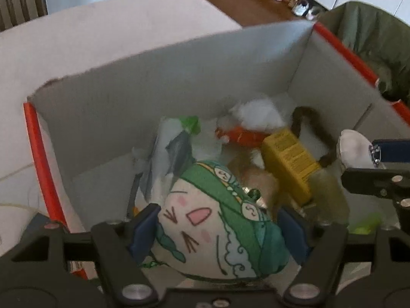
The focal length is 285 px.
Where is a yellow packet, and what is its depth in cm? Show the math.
Location: (291, 158)
Edge pixels: (265, 136), (311, 189)
Span in pixels = √((311 - 265)² + (189 - 136)²) = 70 px
Real span ≈ 6.5 cm
Distance = focal length · real span / span in pixels = 285 · 6.5 / 70 = 26.5 cm
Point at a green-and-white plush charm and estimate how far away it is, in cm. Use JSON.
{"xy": [217, 227], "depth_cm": 13.1}
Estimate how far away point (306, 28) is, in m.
0.27
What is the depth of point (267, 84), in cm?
30.4
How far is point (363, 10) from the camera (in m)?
0.56
